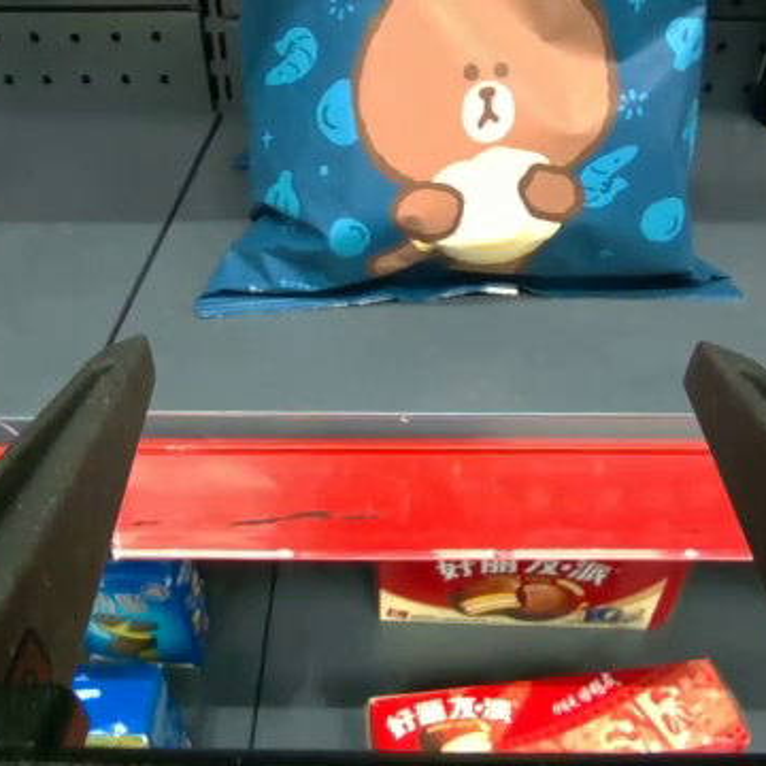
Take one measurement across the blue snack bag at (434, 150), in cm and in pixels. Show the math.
Real size ≈ 17.3 cm
Opposite edges: (248, 157), (695, 141)
Size in the image = √((695 - 248)² + (157 - 141)²) = 447 px
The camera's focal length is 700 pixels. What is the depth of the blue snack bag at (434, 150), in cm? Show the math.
Depth = focal length × real size / size in the image = 700 × 17.3 / 447 = 27.1 cm
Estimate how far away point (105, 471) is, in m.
0.102
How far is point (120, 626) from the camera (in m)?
0.571
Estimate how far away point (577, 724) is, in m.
0.460
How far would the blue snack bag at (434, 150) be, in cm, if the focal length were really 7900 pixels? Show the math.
Depth = focal length × real size / size in the image = 7900 × 17.3 / 447 = 305.7 cm
